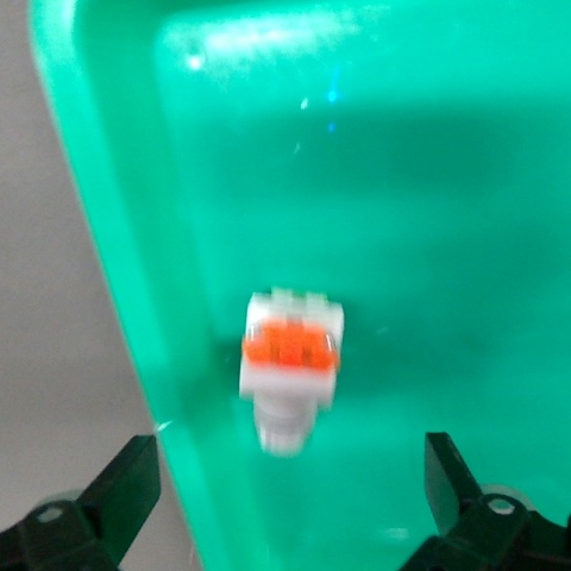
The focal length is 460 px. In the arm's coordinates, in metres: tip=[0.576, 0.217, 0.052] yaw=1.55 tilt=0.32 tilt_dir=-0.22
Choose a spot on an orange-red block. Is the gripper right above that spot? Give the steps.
Orange-red block: pixel (289, 358)
Going straight down, the gripper lands at: (301, 416)
Error right in the picture ≈ -0.003 m
Error up in the picture ≈ 0.028 m
Picture right, in the arm's axes = (cos(yaw), sin(yaw)) = (cos(1.55), sin(1.55)) = (0.021, 1.000)
Picture up, in the arm's axes = (-sin(yaw), cos(yaw)) = (-1.000, 0.021)
Move = error right × picture right + error up × picture up = -0.003 × (0.021, 1.000) + 0.028 × (-1.000, 0.021) = (-0.028, -0.002) m
Goal = tip + move = (0.576, 0.217) + (-0.028, -0.002) = (0.548, 0.215) m
Distance to move = √((-0.028)² + (-0.002)²) = 0.028 m
Lined up (within 0.02 m)? 0.028 ≥ 0.02, so no
